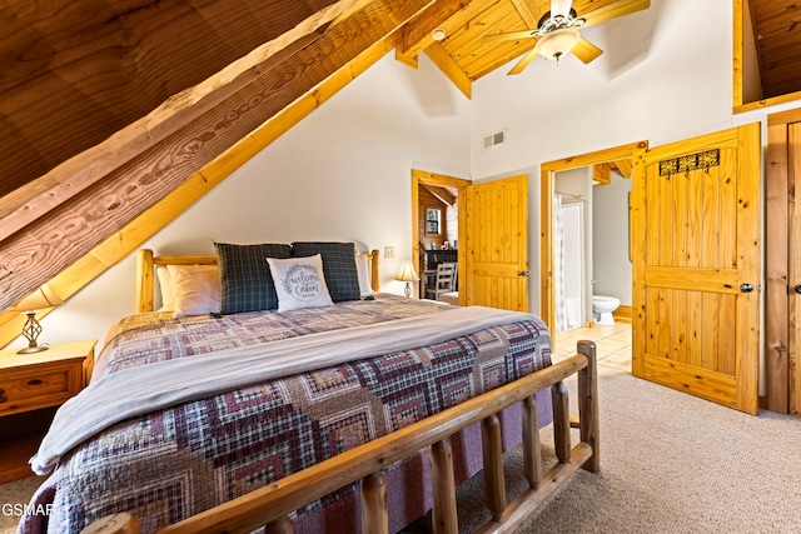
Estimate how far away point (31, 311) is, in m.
1.871
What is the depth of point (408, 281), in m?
3.578
